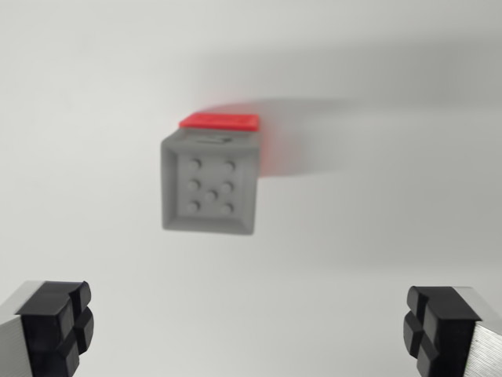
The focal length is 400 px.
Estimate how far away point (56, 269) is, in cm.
36.6
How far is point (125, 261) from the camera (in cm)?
36.3
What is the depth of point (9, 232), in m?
0.36
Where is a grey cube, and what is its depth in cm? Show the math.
Location: (209, 165)
Edge pixels: (162, 177), (257, 183)
Apparent size = √((257 - 162)² + (183 - 177)²) = 95 px
Physical size ≈ 5.5 cm
Depth = focal length × physical size / apparent size = 400 × 5.5 / 95 = 23.2 cm
